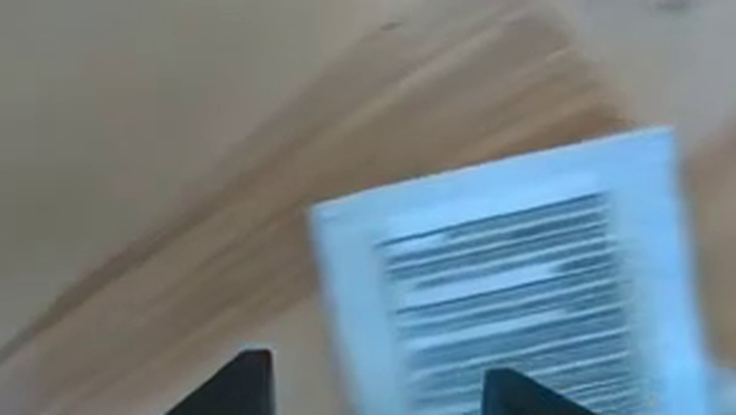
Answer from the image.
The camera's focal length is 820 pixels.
Q: How far does point (527,292) lie from the point of view of this shot, in centimetres?
A: 12 cm
Q: camera to point (84,249) distance pls
I need it in centimetres.
A: 12 cm
Q: depth from camera for point (319,188)
I need it in centimetres.
A: 12 cm
Q: What's the distance to point (605,185) from the camera position, in centimetres?
A: 12 cm
Q: How far does point (676,54) lie from the point of view of this shot, in centimetres?
A: 12 cm
